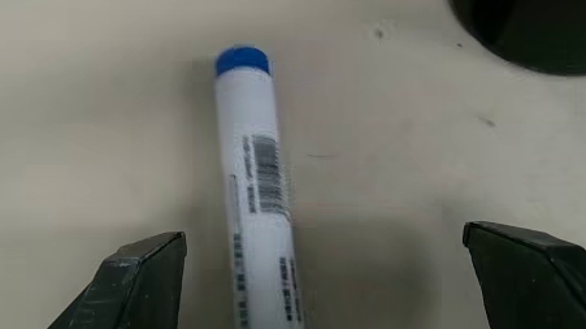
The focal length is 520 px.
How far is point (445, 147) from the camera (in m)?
0.131
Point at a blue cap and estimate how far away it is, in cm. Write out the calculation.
Location: (237, 56)
Edge pixels: (215, 61), (267, 59)
Size in pixels = √((267 − 215)² + (61 − 59)²) = 52 px
Actual size ≈ 1.3 cm
Distance from the camera = focal length × actual size ÷ size in pixels = 520 × 1.3 ÷ 52 = 13.0 cm
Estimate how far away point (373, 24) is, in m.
0.148
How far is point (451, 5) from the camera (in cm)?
15.3
